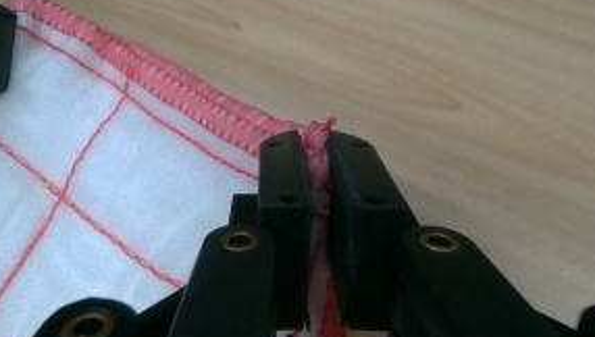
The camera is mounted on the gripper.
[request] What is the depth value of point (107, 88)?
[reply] Close to 5.9 in.
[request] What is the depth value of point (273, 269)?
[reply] Close to 2.5 in.
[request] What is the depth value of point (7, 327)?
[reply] Close to 4.8 in.
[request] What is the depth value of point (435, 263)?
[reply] Close to 2.7 in.
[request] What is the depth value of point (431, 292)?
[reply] Close to 2.5 in.
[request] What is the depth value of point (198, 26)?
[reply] Close to 8.0 in.
